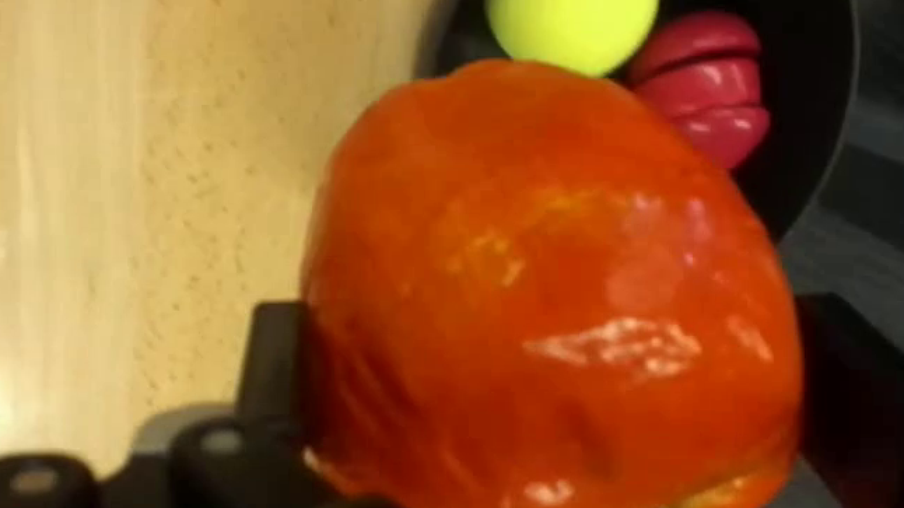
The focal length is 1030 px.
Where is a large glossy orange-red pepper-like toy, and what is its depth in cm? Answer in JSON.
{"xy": [556, 272], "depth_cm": 13.4}
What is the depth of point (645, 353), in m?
0.133
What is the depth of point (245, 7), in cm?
36.6
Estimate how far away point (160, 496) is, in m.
0.116
